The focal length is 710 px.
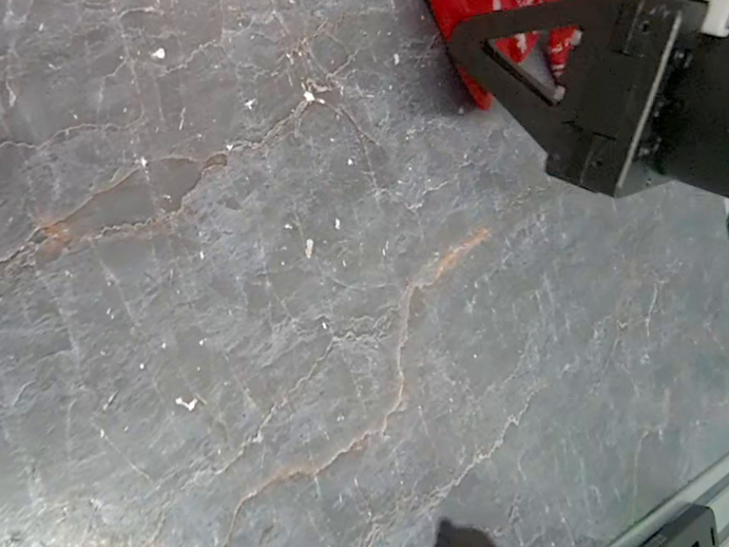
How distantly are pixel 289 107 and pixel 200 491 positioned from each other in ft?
0.423

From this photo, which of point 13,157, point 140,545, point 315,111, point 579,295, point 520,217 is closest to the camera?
point 13,157

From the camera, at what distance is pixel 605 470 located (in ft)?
1.486

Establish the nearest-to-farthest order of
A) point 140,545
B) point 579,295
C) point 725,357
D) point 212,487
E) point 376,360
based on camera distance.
point 140,545 → point 212,487 → point 376,360 → point 579,295 → point 725,357

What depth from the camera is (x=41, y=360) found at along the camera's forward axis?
0.586 ft

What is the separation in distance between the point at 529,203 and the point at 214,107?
221 mm

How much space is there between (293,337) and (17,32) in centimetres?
13.6

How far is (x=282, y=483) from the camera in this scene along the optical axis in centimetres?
25.0

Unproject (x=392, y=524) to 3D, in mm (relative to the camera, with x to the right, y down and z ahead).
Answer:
(7, 89, 297)

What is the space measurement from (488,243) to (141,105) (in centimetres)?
20.8

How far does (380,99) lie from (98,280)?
6.16 inches

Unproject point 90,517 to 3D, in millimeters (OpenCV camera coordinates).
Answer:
(-75, 62, 190)

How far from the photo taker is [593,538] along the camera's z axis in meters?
0.434

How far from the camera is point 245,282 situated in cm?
24.0

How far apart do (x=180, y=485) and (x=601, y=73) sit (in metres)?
0.203

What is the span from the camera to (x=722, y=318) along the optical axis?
651mm

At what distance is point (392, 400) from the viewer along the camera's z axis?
0.302m

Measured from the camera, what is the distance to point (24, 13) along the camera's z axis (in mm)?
175

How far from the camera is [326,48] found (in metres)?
0.280

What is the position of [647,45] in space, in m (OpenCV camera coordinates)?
(0.095, -0.076, 0.273)

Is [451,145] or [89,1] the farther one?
[451,145]

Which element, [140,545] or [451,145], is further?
[451,145]

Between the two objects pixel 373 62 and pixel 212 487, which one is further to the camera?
pixel 373 62
